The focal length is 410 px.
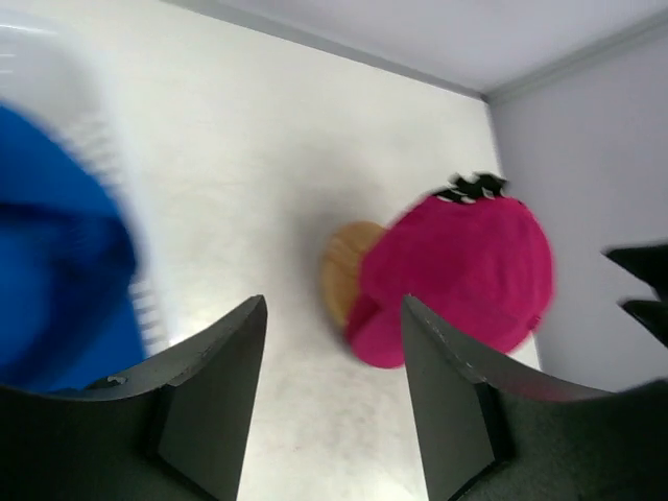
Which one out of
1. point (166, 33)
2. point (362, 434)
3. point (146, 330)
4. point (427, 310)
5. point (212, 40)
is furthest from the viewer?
point (362, 434)

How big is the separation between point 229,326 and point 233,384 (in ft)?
0.052

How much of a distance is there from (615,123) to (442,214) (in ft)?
2.222

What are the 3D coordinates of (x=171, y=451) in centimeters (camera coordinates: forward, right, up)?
(6.7, -2.7, -3.2)

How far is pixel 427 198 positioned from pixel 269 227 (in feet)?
0.573

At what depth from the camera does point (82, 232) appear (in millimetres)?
286

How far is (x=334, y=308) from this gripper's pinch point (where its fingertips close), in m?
0.347

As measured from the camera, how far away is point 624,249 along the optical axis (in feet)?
1.602

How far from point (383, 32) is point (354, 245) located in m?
0.332

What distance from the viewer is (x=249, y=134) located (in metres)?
0.458

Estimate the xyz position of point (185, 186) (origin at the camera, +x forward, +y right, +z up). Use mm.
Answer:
(397, -147, 69)

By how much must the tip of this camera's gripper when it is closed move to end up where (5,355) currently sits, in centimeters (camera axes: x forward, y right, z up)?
(9.8, -20.0, -4.3)

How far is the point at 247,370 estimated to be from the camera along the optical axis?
0.397 ft

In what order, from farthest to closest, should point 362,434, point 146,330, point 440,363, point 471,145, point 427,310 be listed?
point 471,145 > point 362,434 > point 146,330 > point 427,310 > point 440,363

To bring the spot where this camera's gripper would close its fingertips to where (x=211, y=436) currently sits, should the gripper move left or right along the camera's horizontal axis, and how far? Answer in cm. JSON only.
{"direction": "left", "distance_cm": 2.5}

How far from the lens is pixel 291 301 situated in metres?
0.465

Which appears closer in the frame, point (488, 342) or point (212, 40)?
point (488, 342)

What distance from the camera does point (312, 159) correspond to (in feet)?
1.705

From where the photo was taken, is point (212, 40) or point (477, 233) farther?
point (212, 40)

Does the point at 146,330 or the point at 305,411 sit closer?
the point at 146,330

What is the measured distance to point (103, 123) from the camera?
0.354 metres

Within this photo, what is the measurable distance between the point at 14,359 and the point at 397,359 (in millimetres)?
357

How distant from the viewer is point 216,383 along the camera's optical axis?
9.1 centimetres

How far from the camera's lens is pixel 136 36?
385 millimetres

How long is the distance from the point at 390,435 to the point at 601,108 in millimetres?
771

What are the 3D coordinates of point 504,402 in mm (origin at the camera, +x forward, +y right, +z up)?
(59, 24, -21)

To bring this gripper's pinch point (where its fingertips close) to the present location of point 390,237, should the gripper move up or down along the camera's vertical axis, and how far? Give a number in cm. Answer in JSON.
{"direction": "up", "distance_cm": 3.6}
